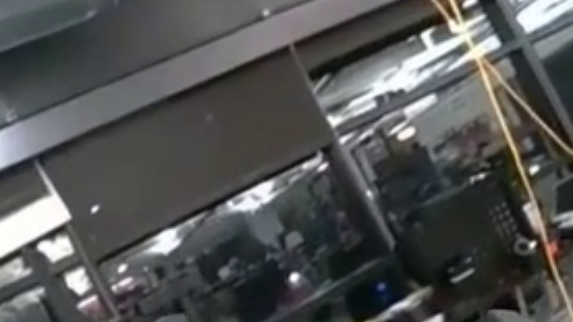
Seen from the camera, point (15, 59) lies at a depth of 3.72 m.
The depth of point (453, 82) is 4.57 m.
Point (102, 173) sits 3.73 m from the camera.
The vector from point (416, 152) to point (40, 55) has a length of 2.36 m.
